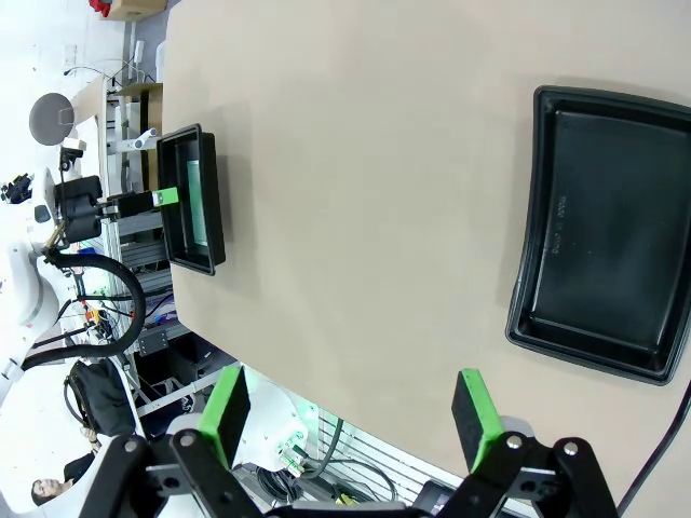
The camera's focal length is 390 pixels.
<question>For this photo, is the surface at (207, 480) or the surface at (374, 95) closer to the camera?</question>
<answer>surface at (207, 480)</answer>
<question>For this photo, is the surface at (192, 378) or the surface at (274, 292) closer to the camera?</question>
<answer>surface at (274, 292)</answer>
<question>For this photo, is the surface at (34, 185) or the surface at (537, 81) closer to the camera?</question>
<answer>surface at (537, 81)</answer>
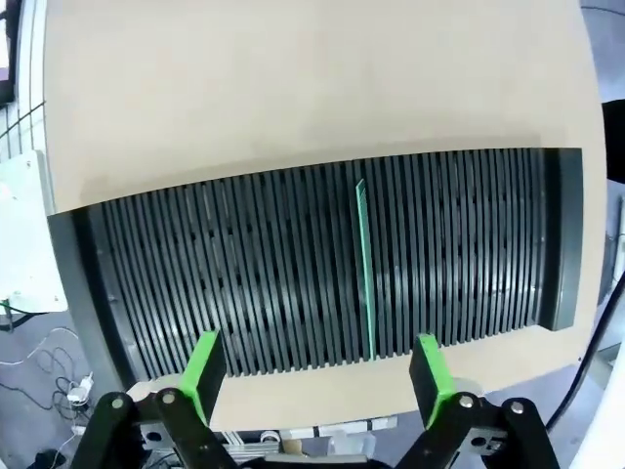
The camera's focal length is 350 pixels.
<question>For this photo, is the surface at (101, 126) or the surface at (18, 312) closer to the camera?</question>
<answer>surface at (101, 126)</answer>
